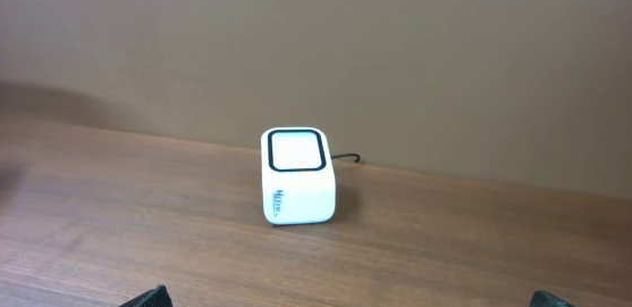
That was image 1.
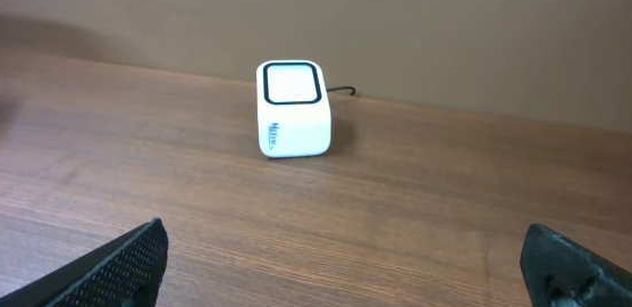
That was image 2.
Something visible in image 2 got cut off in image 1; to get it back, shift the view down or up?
Down.
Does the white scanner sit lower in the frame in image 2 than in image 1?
No.
